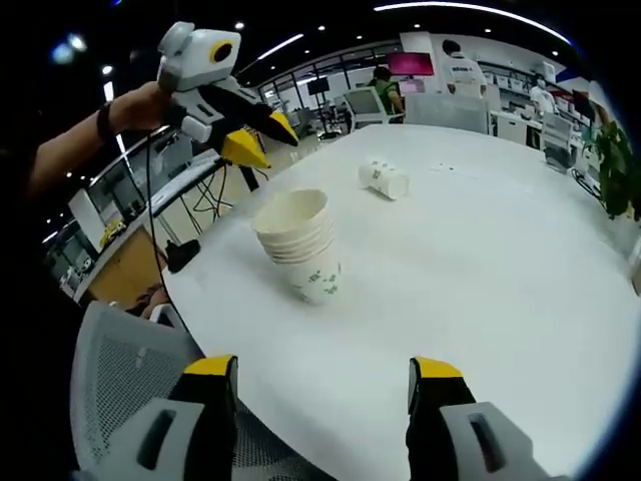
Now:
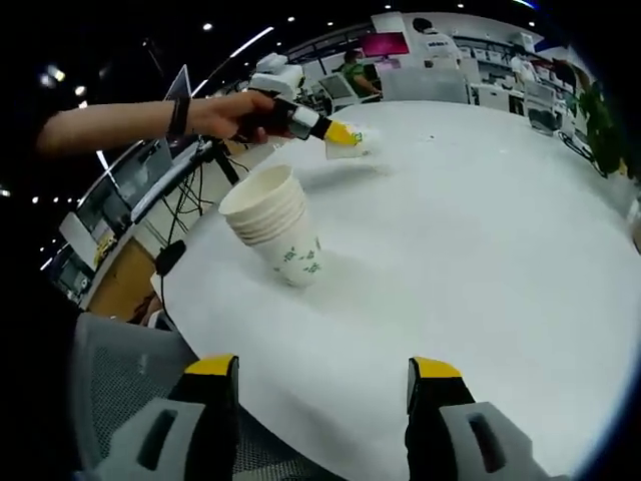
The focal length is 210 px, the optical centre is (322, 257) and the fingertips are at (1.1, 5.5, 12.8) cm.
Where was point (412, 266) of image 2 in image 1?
[421, 294]
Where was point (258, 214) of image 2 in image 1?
[293, 239]
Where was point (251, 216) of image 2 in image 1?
[286, 239]
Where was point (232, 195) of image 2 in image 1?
[265, 213]
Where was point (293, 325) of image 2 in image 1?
[306, 339]
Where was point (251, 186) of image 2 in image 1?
[285, 208]
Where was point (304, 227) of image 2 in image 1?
[331, 253]
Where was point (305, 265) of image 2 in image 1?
[326, 286]
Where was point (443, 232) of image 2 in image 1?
[452, 265]
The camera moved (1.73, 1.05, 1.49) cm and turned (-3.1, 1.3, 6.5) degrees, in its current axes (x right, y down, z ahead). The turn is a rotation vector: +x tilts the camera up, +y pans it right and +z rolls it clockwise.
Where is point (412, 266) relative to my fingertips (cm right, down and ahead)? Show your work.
Match in image 1: (421, 294)
Lens distortion: small
With the camera's turn undone = (421, 294) rotated by (3.1, -1.3, -6.5) degrees = (417, 271)
Shift in x = 417 - 412 = 5 px, too small to triangulate
Depth ≈ 20.5 cm
Right of the camera ≈ 9.4 cm
Down from the camera ≈ 0.9 cm
Offset = (right, down, depth) - fingertips = (9.4, 0.9, 20.5) - (1.1, 5.5, 12.8) = (8.3, -4.6, 7.7) cm
Between the fingers? no
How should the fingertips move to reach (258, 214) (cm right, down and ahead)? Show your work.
Match in image 1: (293, 239)
Lens distortion: too large to triangulate
Depth ≈ 15.3 cm
Right of the camera ≈ -4.8 cm
Down from the camera ≈ -3.2 cm
Offset = (right, down, depth) - fingertips = (-4.8, -3.2, 15.3) - (1.1, 5.5, 12.8) = (-5.9, -8.7, 2.5) cm
Between the fingers? no
